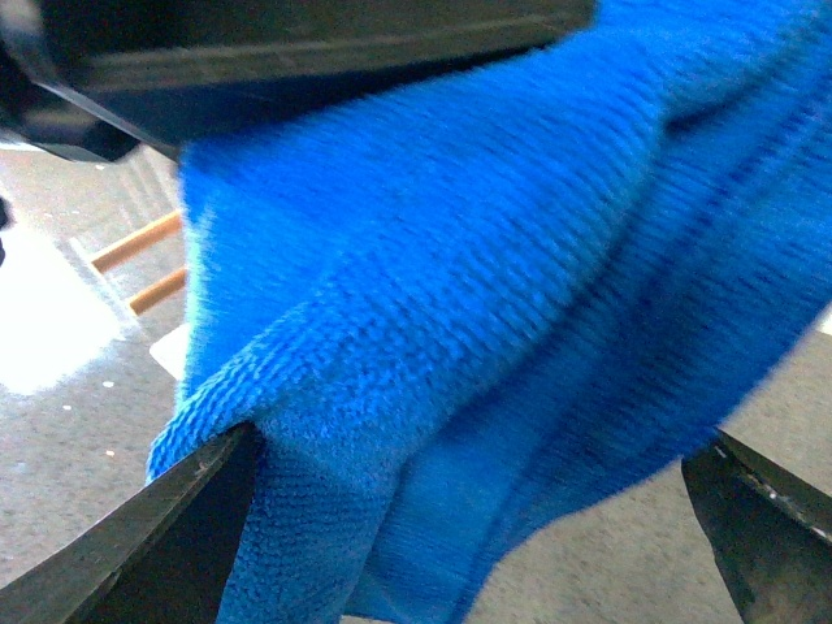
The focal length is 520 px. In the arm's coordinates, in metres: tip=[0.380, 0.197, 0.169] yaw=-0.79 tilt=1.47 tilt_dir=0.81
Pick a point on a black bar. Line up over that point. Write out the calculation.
Black bar: pixel (298, 46)
Going straight down, the gripper lands at: (456, 434)
Error right in the picture ≈ -0.012 m
Error up in the picture ≈ 0.015 m
Picture right, in the arm's axes = (cos(yaw), sin(yaw)) = (cos(-0.79), sin(-0.79)) = (0.704, -0.710)
Picture up, in the arm's axes = (-sin(yaw), cos(yaw)) = (0.710, 0.704)
Move = error right * picture right + error up * picture up = -0.012 * (0.704, -0.710) + 0.015 * (0.710, 0.704) = (0.002, 0.019) m
Goal = tip + move = (0.380, 0.197) + (0.002, 0.019) = (0.382, 0.216) m
Length of the move = sqrt(0.002^2 + 0.019^2) = 0.019 m
Lined up to begin with (within 0.02 m)? 0.019 < 0.02, so yes
